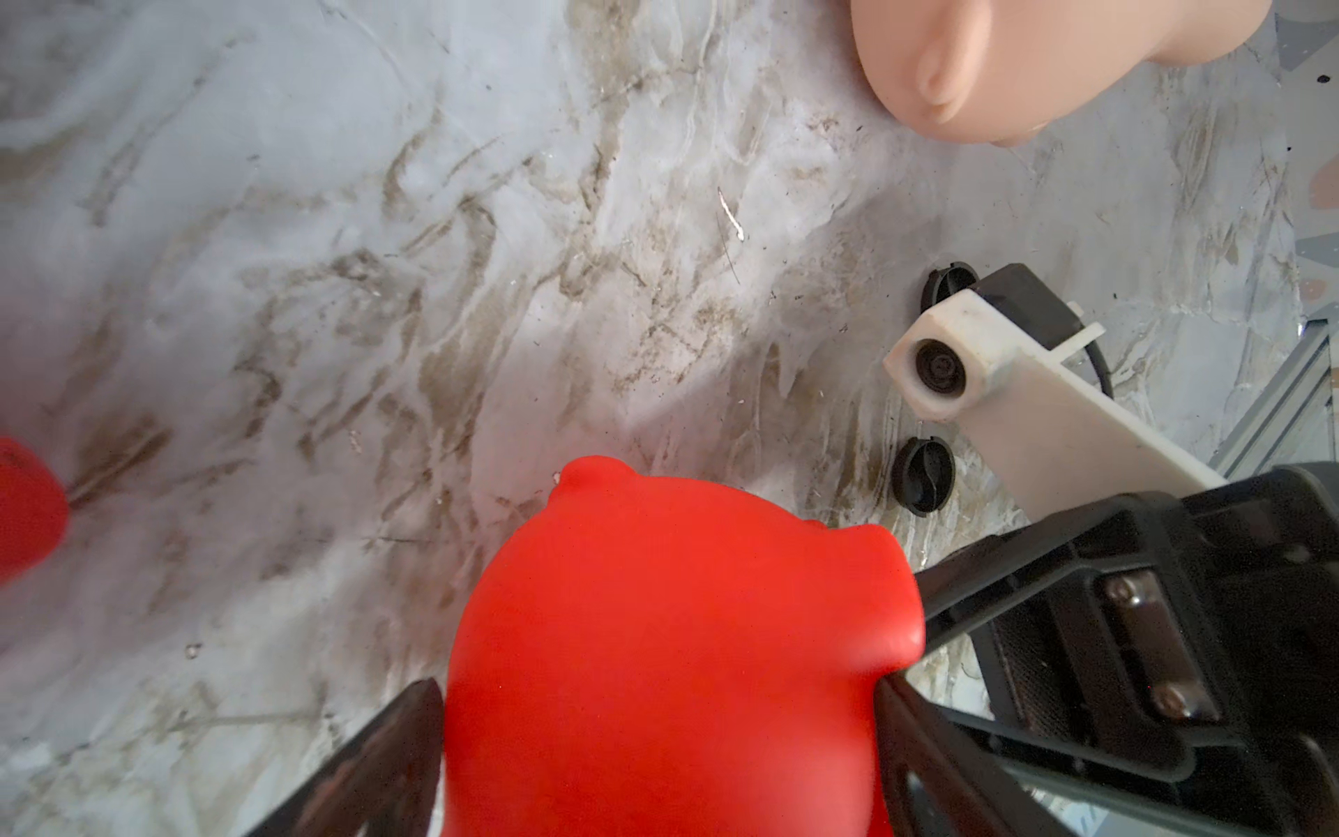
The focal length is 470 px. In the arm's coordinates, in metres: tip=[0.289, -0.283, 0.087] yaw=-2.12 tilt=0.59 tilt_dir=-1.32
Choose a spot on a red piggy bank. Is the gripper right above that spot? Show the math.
Red piggy bank: pixel (681, 637)
Spot straight below the gripper: (661, 701)
Offset right in the image ≈ -0.003 m
Offset up in the image ≈ 0.018 m
Image right, in the arm's axes = (cos(yaw), sin(yaw)) = (cos(-2.12), sin(-2.12)) = (-0.522, -0.853)
Image up, in the arm's axes = (-sin(yaw), cos(yaw)) = (0.853, -0.522)
Move = offset right × image right + offset up × image up = -0.003 × (-0.522, -0.853) + 0.018 × (0.853, -0.522) = (0.017, -0.007) m
Target = tip + move = (0.289, -0.283) + (0.017, -0.007) = (0.306, -0.290) m
Length of the move = √(0.017² + (-0.007)²) = 0.018 m
Lined up (within 0.02 m)? 0.018 < 0.02, so yes
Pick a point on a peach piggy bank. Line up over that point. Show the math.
Peach piggy bank: pixel (973, 68)
Spot straight below the gripper: (661, 701)
Offset right in the image ≈ 0.108 m
Offset up in the image ≈ 0.149 m
Image right, in the arm's axes = (cos(yaw), sin(yaw)) = (cos(-2.12), sin(-2.12)) = (-0.522, -0.853)
Image up, in the arm's axes = (-sin(yaw), cos(yaw)) = (0.853, -0.522)
Move = offset right × image right + offset up × image up = 0.108 × (-0.522, -0.853) + 0.149 × (0.853, -0.522) = (0.071, -0.170) m
Target = tip + move = (0.289, -0.283) + (0.071, -0.170) = (0.360, -0.453) m
Length of the move = √(0.071² + (-0.170)²) = 0.184 m
Lined up before the move (within 0.02 m)? 0.184 ≥ 0.02, so no
